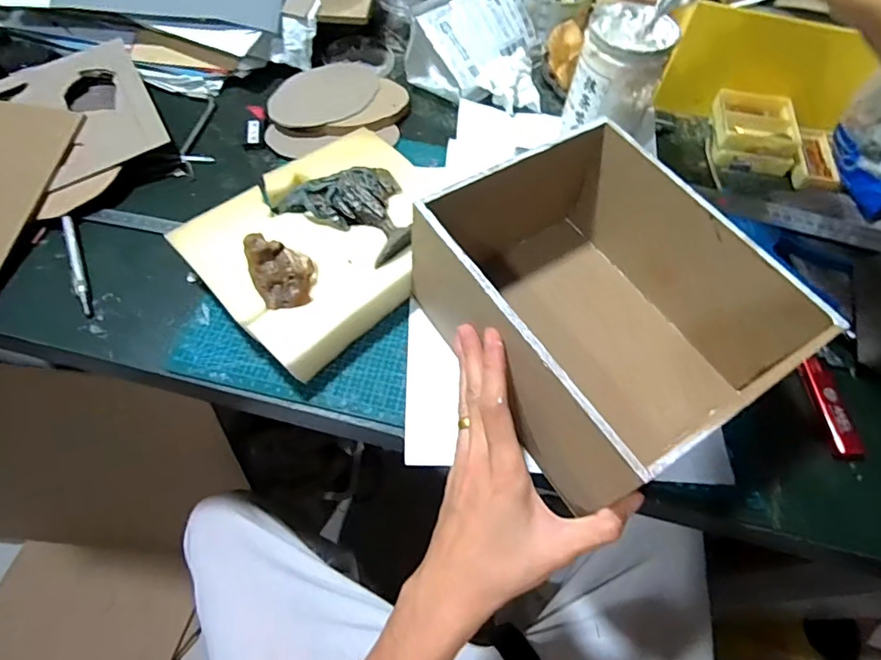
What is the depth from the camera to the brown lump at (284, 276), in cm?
37.8
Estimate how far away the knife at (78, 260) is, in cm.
43.3
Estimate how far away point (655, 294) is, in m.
0.317
